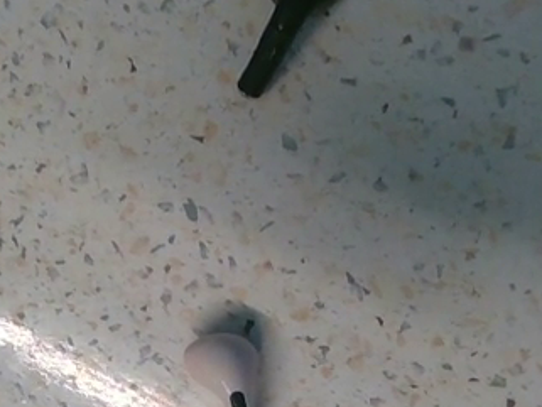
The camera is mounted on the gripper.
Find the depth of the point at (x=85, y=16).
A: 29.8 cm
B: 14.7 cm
B
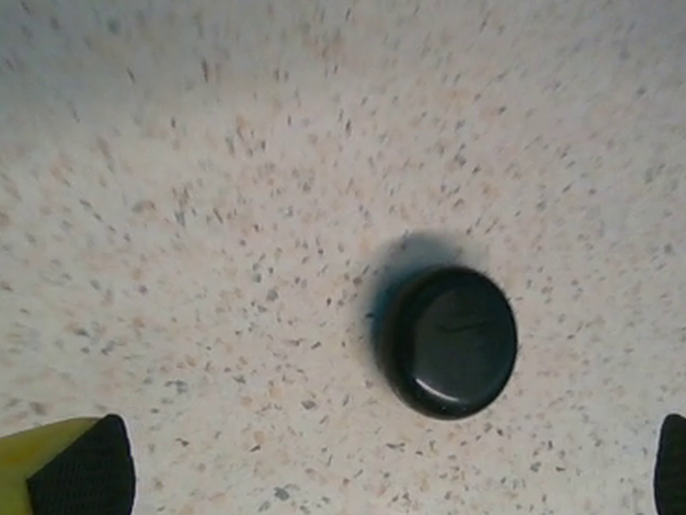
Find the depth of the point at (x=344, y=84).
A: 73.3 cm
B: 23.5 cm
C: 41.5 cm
B
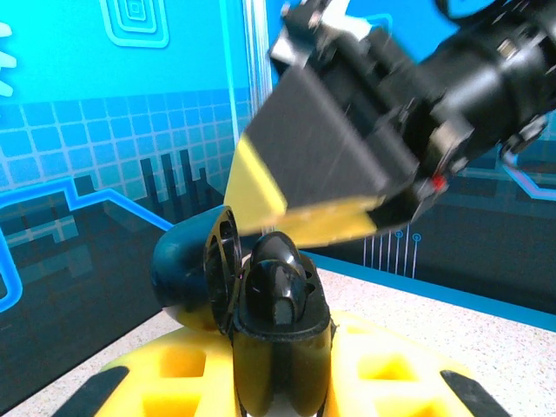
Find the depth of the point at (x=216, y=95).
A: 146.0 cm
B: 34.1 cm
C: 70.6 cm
C
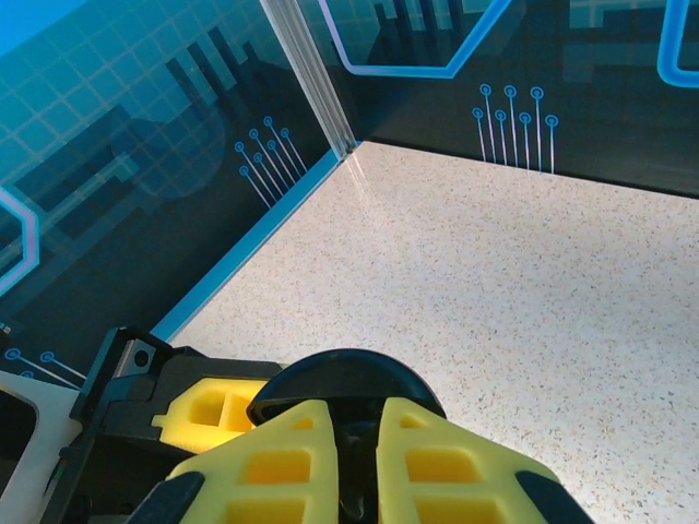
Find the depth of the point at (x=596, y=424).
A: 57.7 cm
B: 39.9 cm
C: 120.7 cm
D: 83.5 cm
B
